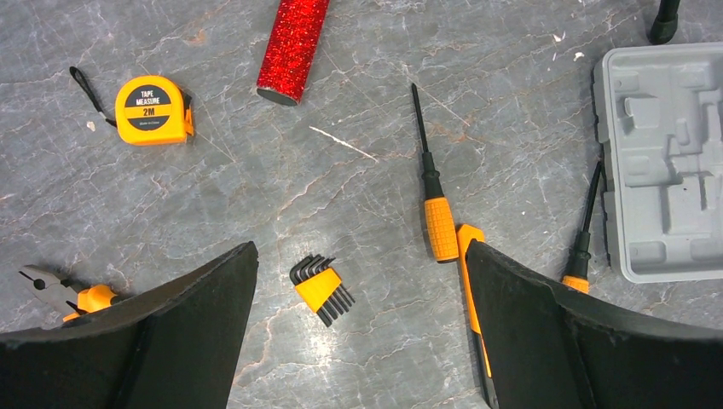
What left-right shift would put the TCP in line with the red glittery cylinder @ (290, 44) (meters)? Something like 0.061m left.
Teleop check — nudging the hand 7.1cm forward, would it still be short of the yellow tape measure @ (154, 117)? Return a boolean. true
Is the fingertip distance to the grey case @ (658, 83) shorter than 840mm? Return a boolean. true
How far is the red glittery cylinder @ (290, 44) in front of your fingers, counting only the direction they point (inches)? I'd say 8.5in.
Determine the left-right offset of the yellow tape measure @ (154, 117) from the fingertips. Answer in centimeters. 17.9cm left to line up with the yellow tape measure @ (154, 117).
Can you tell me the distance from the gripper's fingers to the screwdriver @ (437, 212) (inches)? Around 6.8in to the screwdriver @ (437, 212).
